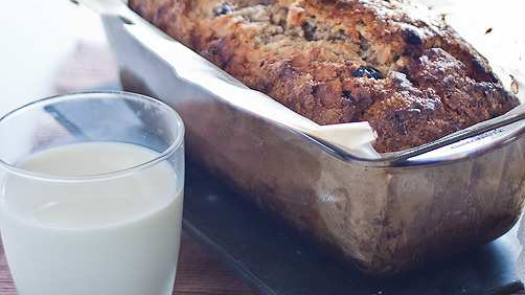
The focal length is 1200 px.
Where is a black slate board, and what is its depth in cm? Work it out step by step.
Pixel: (334, 284)
Endpoints: (183, 224), (516, 290)
Apparent span = sqrt((516 - 183)^2 + (290 - 224)^2) = 339 px
Actual span: about 16.9 cm
Distance = focal length * actual span / apparent span = 1200 * 16.9 / 339 = 59.8 cm
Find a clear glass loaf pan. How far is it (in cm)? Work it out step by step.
Pixel: (341, 182)
Endpoints: (124, 88), (514, 223)
Apparent span = sqrt((514 - 124)^2 + (223 - 88)^2) = 413 px
Actual span: about 20.2 cm
Distance = focal length * actual span / apparent span = 1200 * 20.2 / 413 = 58.7 cm
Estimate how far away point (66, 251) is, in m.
0.556
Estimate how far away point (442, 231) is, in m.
0.588
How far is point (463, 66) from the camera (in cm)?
63.4
